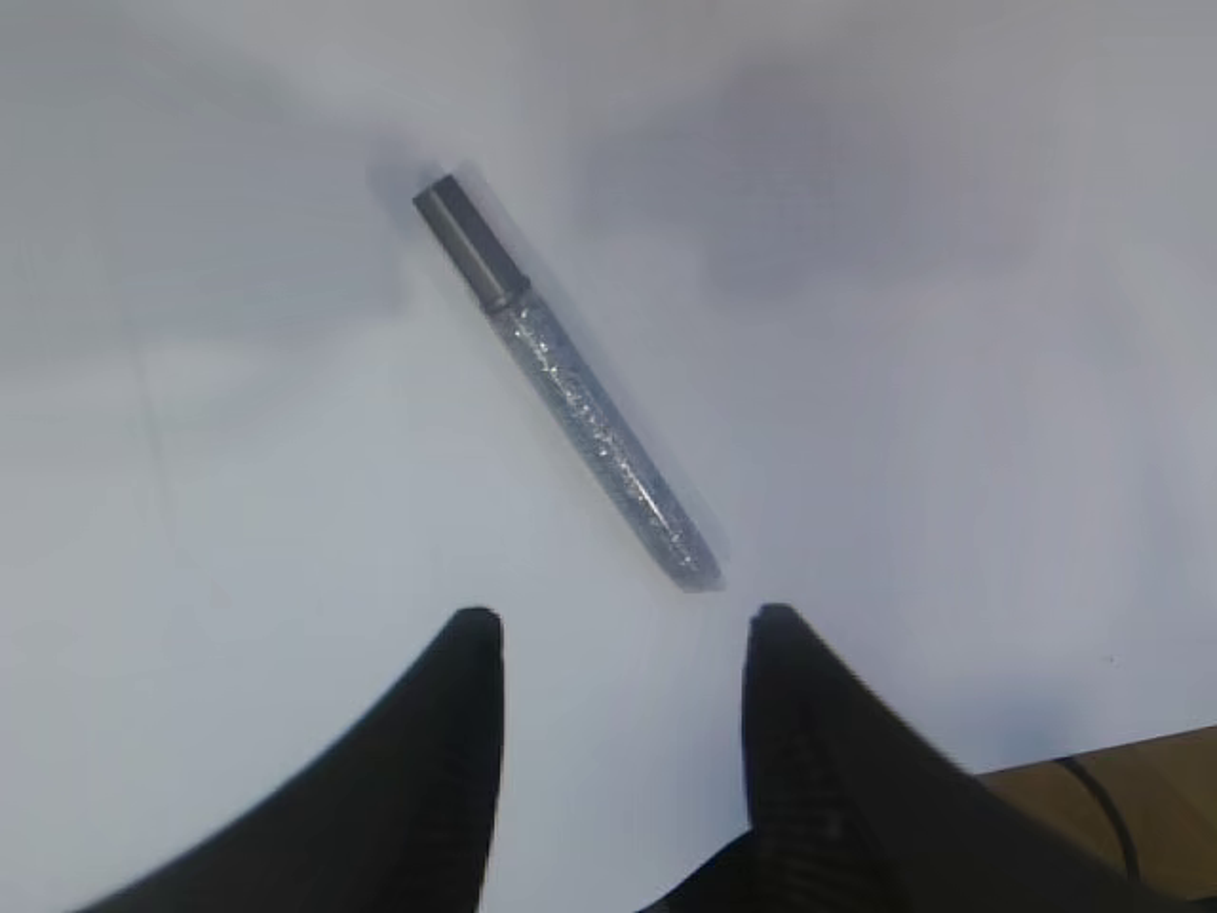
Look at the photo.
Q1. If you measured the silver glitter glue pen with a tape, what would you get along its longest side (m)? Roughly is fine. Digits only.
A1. 0.13

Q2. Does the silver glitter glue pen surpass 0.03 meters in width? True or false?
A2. false

